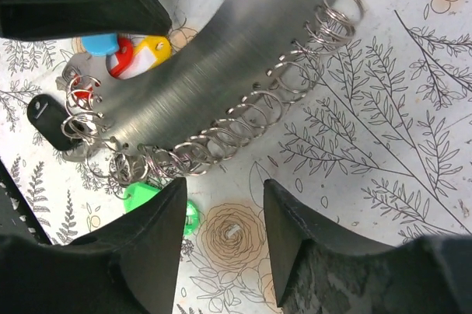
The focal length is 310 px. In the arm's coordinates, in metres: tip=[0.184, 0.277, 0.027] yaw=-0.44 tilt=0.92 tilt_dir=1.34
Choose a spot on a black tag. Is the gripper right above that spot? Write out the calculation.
Black tag: pixel (46, 113)
Going straight down, the gripper lands at: (235, 182)
Offset right in the picture ~ -0.126 m
Offset up in the picture ~ 0.042 m
Picture right, in the arm's axes = (cos(yaw), sin(yaw)) = (cos(-0.44), sin(-0.44)) = (0.905, -0.426)
Picture up, in the arm's axes = (-sin(yaw), cos(yaw)) = (0.426, 0.905)
Move = offset right * picture right + offset up * picture up = -0.126 * (0.905, -0.426) + 0.042 * (0.426, 0.905) = (-0.096, 0.092) m
Goal = tip + move = (0.184, 0.277) + (-0.096, 0.092) = (0.088, 0.369) m
Distance to move = sqrt((-0.096)**2 + 0.092**2) = 0.133 m
Lined up (within 0.02 m)? 0.133 >= 0.02, so no
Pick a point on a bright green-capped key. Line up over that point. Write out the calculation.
Bright green-capped key: pixel (139, 192)
Going straight down, the gripper lands at: (235, 182)
Offset right in the picture ~ -0.060 m
Offset up in the picture ~ -0.007 m
Picture right, in the arm's axes = (cos(yaw), sin(yaw)) = (cos(-0.44), sin(-0.44)) = (0.905, -0.426)
Picture up, in the arm's axes = (-sin(yaw), cos(yaw)) = (0.426, 0.905)
Move = offset right * picture right + offset up * picture up = -0.060 * (0.905, -0.426) + (-0.007) * (0.426, 0.905) = (-0.057, 0.019) m
Goal = tip + move = (0.184, 0.277) + (-0.057, 0.019) = (0.127, 0.296) m
Distance to move = sqrt((-0.057)**2 + 0.019**2) = 0.060 m
Lined up before moving (within 0.02 m)? 0.060 >= 0.02, so no
